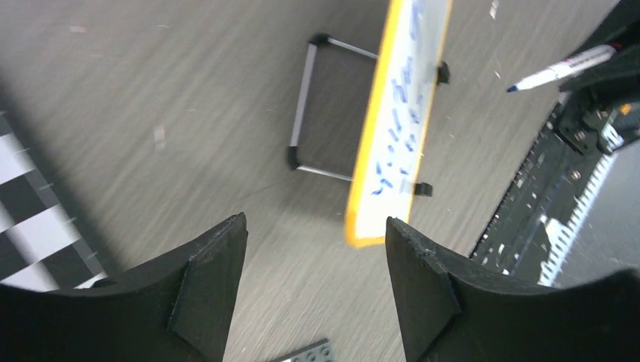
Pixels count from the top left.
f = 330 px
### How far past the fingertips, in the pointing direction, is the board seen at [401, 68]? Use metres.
0.113 m

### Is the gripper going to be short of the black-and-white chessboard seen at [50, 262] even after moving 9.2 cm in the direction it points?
nope

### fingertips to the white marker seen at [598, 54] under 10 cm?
nope

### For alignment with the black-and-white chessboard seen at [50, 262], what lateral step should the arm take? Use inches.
9.1 in to the left

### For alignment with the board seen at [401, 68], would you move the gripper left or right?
right

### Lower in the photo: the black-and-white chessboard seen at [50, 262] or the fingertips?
the black-and-white chessboard seen at [50, 262]

